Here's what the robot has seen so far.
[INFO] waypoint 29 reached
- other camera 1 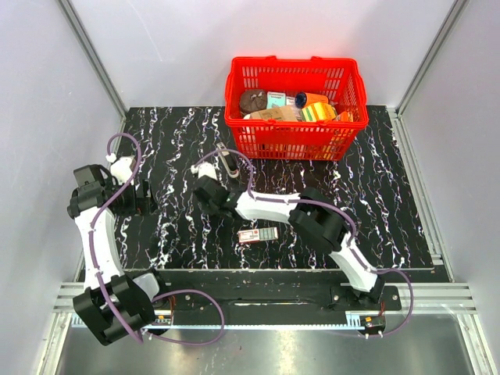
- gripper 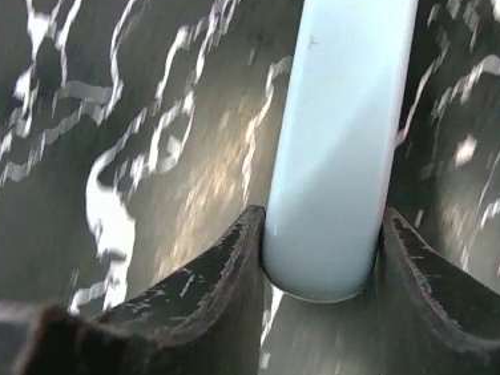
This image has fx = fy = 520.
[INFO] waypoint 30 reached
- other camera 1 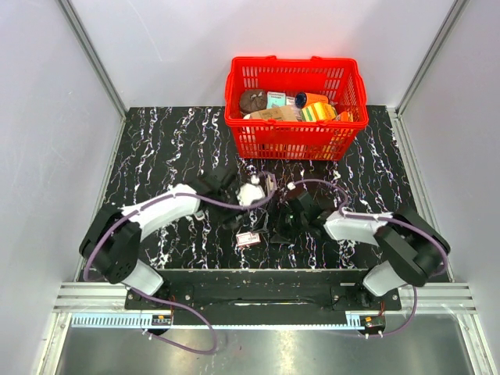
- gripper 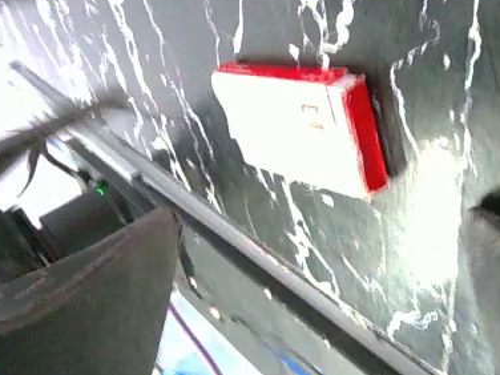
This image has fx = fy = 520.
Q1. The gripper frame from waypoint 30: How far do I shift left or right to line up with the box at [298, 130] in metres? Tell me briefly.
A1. Roughly 0.009 metres to the left.

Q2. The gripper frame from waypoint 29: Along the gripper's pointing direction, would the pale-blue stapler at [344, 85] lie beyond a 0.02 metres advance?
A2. no

